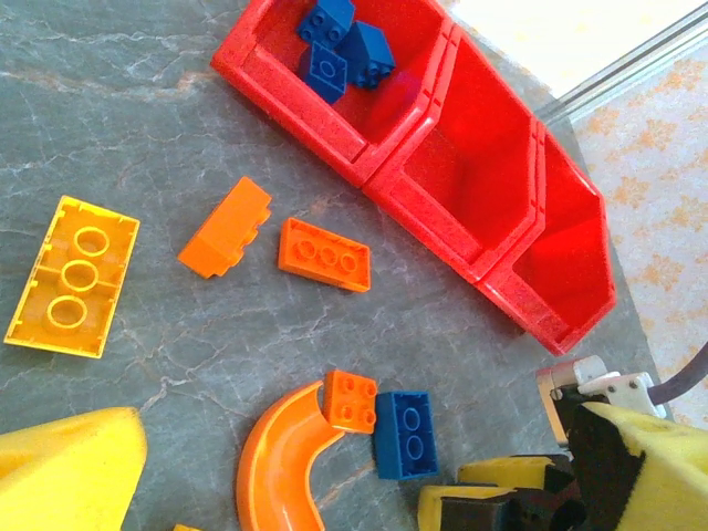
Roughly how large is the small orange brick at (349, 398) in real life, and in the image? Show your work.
Physical size ≈ 3.3 cm
Edges: (348, 431), (351, 373)
Apparent size = √((351 - 348)² + (431 - 373)²) = 58 px
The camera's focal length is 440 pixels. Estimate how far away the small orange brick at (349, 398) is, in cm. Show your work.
Distance from the camera = focal length × physical size / apparent size = 440 × 3.3 / 58 = 25.0 cm
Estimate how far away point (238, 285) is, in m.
0.243
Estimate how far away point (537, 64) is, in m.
0.710
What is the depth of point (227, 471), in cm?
20.6
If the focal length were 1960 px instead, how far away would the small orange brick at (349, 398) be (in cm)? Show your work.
Distance from the camera = focal length × physical size / apparent size = 1960 × 3.3 / 58 = 111.5 cm
